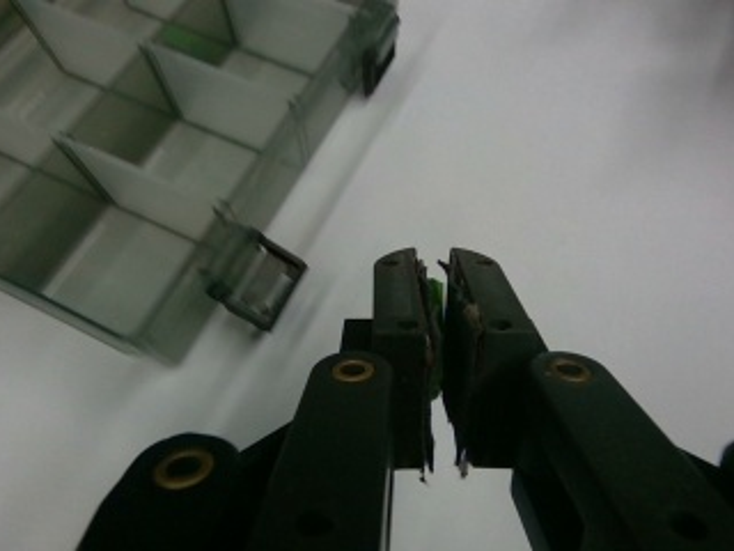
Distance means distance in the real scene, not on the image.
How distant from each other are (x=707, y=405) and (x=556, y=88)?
6.05 inches

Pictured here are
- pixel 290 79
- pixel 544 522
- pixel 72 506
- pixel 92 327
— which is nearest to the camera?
pixel 544 522

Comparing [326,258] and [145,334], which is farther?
[326,258]

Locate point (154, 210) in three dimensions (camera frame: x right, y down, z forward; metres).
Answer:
(-0.079, -0.024, 0.189)

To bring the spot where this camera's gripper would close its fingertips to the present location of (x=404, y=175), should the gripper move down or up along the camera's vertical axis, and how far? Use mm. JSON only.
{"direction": "up", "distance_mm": 51}

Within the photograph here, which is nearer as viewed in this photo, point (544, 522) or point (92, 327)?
point (544, 522)

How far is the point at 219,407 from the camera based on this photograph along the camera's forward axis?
0.17m

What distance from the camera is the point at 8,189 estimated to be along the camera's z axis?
0.21 m

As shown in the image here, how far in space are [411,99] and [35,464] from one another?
204 millimetres

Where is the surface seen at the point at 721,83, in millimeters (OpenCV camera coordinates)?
(177, -96, 240)

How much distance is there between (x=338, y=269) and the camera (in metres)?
0.20

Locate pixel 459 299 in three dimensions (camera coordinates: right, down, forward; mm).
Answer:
(17, 4, 90)

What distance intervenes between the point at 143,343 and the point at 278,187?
77 mm

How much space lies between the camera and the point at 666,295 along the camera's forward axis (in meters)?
0.20

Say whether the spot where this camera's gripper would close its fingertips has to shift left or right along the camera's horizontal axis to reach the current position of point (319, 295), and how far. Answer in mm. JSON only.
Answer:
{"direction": "left", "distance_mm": 32}

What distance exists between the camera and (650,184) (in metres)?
0.22

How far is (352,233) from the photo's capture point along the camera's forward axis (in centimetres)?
20.3

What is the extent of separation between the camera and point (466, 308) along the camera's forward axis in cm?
8.6

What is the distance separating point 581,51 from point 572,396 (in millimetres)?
235

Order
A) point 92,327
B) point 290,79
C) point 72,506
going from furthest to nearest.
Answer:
point 290,79
point 72,506
point 92,327

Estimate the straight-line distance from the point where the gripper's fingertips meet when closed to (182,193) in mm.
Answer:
95

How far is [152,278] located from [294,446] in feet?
0.51

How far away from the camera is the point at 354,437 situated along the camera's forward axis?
60mm

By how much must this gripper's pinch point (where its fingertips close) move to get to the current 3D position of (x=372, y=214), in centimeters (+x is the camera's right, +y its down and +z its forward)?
(-1.1, -3.3, 9.4)

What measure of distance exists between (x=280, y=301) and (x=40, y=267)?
9.0 centimetres

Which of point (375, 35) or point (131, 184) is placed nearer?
point (131, 184)

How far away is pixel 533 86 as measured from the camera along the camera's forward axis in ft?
0.78
